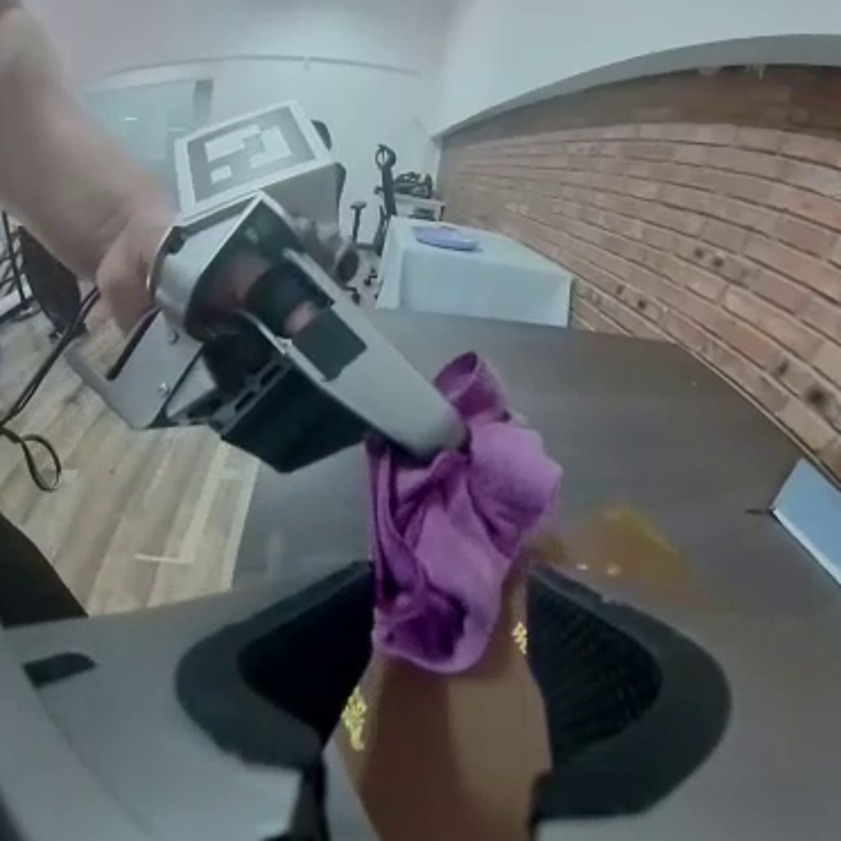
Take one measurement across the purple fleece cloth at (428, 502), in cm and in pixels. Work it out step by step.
Actual size: about 6.5 cm
Opposite edges: (371, 475), (520, 546)
Size in the image = sqrt((520 - 371)^2 + (546 - 475)^2) = 165 px
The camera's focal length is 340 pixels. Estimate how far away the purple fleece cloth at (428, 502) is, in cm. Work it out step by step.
Distance = focal length * actual size / size in the image = 340 * 6.5 / 165 = 13.4 cm
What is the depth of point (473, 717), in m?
0.11
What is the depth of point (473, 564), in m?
0.12
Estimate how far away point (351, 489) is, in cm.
24.7
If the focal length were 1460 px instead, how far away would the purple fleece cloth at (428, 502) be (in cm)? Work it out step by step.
Distance = focal length * actual size / size in the image = 1460 * 6.5 / 165 = 57.5 cm
